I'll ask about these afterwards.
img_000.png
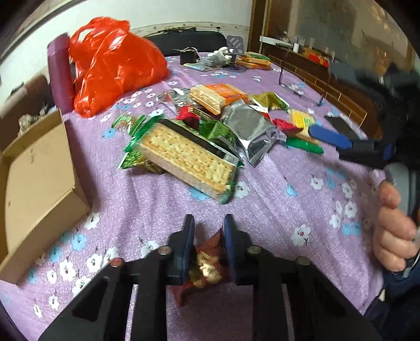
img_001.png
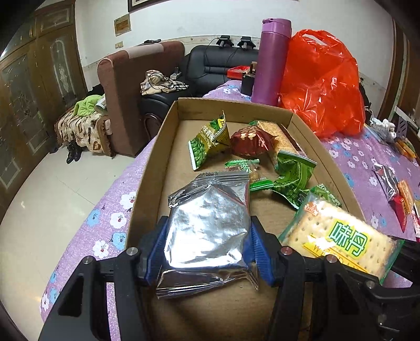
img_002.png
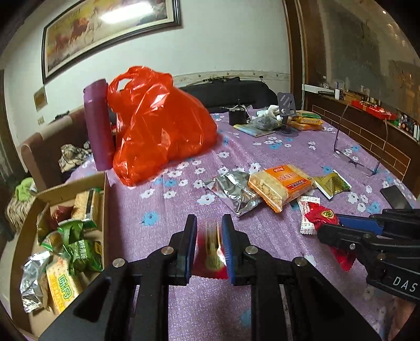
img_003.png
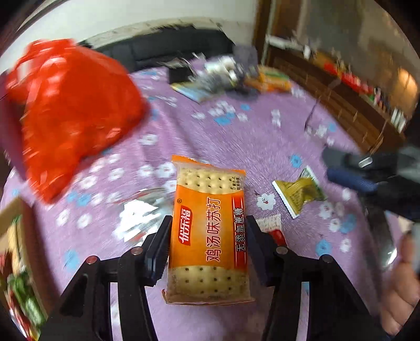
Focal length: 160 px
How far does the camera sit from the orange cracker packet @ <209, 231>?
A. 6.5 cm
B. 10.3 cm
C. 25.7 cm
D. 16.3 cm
B
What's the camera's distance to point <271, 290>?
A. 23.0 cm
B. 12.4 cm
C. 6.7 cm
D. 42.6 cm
B
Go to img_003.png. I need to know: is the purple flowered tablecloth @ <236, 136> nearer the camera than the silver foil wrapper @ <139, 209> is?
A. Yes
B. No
B
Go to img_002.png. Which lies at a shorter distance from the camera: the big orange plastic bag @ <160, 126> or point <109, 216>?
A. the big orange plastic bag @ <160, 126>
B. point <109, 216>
B
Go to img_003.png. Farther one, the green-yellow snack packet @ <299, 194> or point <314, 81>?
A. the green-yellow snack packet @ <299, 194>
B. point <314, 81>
B
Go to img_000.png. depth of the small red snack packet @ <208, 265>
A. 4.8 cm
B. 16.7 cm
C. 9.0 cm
C
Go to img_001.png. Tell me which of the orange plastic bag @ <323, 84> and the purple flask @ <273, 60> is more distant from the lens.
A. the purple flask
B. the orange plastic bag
A
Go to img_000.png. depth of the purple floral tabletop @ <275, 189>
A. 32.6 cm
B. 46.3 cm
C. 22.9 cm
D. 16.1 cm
D
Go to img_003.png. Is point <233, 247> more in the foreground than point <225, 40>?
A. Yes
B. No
A
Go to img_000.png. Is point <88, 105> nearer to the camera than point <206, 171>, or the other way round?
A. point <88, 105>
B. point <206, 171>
B
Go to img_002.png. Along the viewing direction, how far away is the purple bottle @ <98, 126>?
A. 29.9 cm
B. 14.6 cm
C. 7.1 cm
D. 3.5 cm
A
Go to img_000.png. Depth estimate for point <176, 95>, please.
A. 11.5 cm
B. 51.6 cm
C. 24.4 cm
C
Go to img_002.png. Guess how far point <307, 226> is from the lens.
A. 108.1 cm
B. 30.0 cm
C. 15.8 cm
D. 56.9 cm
C
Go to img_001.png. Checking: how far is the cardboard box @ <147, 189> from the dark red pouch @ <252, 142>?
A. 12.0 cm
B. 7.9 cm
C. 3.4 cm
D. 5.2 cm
A
